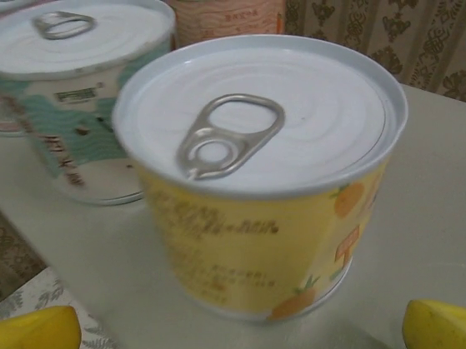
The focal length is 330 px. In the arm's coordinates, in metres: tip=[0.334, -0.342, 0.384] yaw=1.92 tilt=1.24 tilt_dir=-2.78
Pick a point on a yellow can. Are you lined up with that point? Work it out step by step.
Yellow can: at (260, 137)
Going straight down, the gripper lands at: (240, 319)
Gap right in the image: about 0.008 m
Gap up in the image: about 0.022 m
Image right, in the arm's axes = (cos(yaw), sin(yaw)) = (cos(1.92), sin(1.92)) = (-0.342, 0.940)
Image up, in the arm's axes = (-sin(yaw), cos(yaw)) = (-0.940, -0.342)
Move = gap right * image right + gap up * image up = 0.008 * (-0.342, 0.940) + 0.022 * (-0.940, -0.342) = (-0.023, 0.000) m
New position = tip + move = (0.334, -0.342) + (-0.023, 0.000) = (0.311, -0.342) m
Length of the move = sqrt((-0.023)^2 + 0.000^2) = 0.023 m
Lined up (within 0.02 m)? 0.023 >= 0.02, so no
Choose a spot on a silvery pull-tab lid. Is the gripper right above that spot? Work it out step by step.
Silvery pull-tab lid: at (212, 152)
Going straight down, the gripper lands at: (240, 319)
Gap right in the image: about -0.003 m
Gap up in the image: about 0.017 m
Image right, in the arm's axes = (cos(yaw), sin(yaw)) = (cos(1.92), sin(1.92)) = (-0.342, 0.940)
Image up, in the arm's axes = (-sin(yaw), cos(yaw)) = (-0.940, -0.342)
Move = gap right * image right + gap up * image up = -0.003 * (-0.342, 0.940) + 0.017 * (-0.940, -0.342) = (-0.015, -0.009) m
New position = tip + move = (0.334, -0.342) + (-0.015, -0.009) = (0.319, -0.351) m
Length of the move = sqrt((-0.015)^2 + (-0.009)^2) = 0.017 m
Lined up (within 0.02 m)? 0.017 < 0.02, so yes
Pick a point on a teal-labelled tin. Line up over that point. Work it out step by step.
Teal-labelled tin: at (60, 58)
Going straight down, the gripper lands at: (240, 319)
Gap right in the image: about -0.057 m
Gap up in the image: about 0.070 m
Image right, in the arm's axes = (cos(yaw), sin(yaw)) = (cos(1.92), sin(1.92)) = (-0.342, 0.940)
Image up, in the arm's axes = (-sin(yaw), cos(yaw)) = (-0.940, -0.342)
Move = gap right * image right + gap up * image up = -0.057 * (-0.342, 0.940) + 0.070 * (-0.940, -0.342) = (-0.046, -0.078) m
New position = tip + move = (0.334, -0.342) + (-0.046, -0.078) = (0.288, -0.420) m
Length of the move = sqrt((-0.046)^2 + (-0.078)^2) = 0.091 m
Lined up before moving (within 0.02 m)? 0.091 >= 0.02, so no
